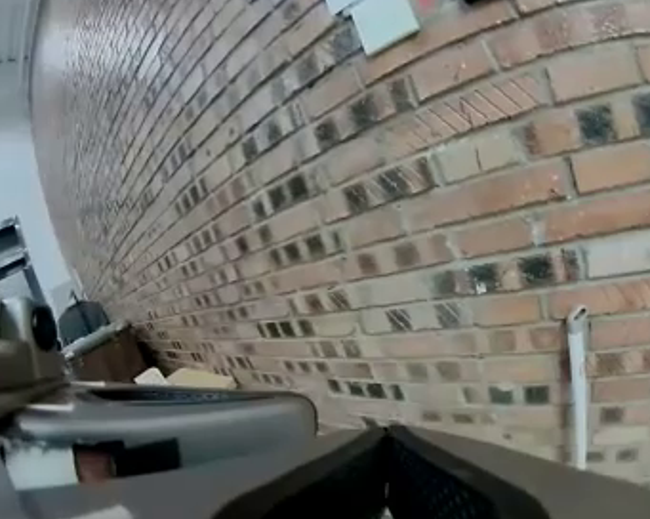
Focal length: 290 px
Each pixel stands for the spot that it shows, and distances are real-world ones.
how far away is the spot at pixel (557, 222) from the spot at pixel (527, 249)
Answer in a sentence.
That's roughly 58 mm.
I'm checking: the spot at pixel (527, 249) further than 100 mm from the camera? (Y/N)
Y.
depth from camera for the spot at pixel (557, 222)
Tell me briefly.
304 mm or so.
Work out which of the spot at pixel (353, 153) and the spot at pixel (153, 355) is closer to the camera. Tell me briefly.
Should be the spot at pixel (353, 153).
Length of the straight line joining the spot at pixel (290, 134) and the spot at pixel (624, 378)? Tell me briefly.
Approximately 729 mm.
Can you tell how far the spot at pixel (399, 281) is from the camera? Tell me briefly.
About 493 mm from the camera.
